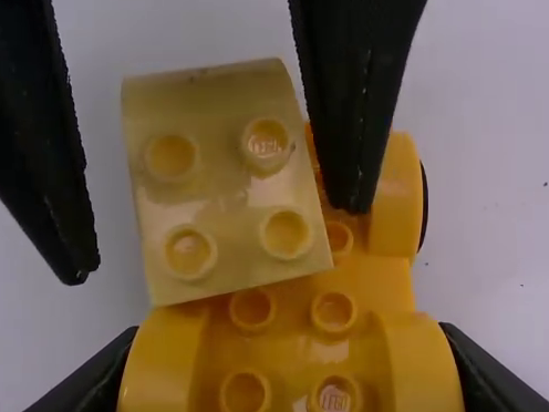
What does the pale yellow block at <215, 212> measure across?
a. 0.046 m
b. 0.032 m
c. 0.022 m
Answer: b
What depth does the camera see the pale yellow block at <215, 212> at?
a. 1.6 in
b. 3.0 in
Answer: b
